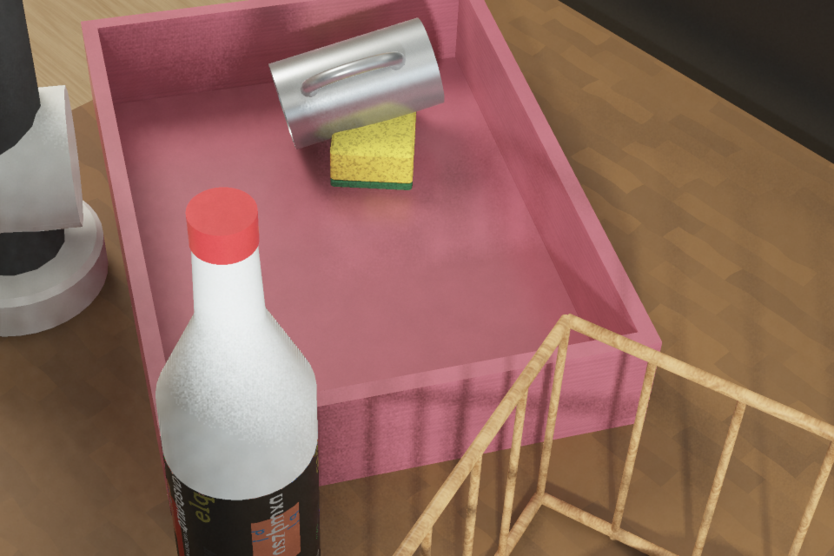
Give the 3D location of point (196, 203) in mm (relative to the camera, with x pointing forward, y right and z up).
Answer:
(618, -93, 31)

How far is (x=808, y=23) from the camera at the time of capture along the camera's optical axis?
1.119 metres

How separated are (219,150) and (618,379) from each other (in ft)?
1.224

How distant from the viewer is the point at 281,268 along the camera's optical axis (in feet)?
3.321

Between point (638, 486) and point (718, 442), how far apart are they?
64 mm

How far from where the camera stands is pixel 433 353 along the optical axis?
0.962m

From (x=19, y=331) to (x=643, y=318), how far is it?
15.80 inches

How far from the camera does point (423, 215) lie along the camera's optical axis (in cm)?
105.5

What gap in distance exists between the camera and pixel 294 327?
97.4 cm

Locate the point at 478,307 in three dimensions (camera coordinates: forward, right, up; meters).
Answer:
(0.993, 0.041, -0.020)

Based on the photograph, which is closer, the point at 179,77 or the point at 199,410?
the point at 199,410

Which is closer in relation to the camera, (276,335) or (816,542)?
(276,335)

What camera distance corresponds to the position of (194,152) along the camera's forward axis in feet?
3.592

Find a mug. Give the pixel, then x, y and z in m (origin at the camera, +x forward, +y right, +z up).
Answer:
(358,82), at (1.044, -0.042, 0.139)

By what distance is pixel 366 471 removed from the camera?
89.0 centimetres

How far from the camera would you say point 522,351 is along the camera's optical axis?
0.966m

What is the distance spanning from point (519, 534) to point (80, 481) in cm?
26.5

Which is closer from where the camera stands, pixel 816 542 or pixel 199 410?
pixel 199 410
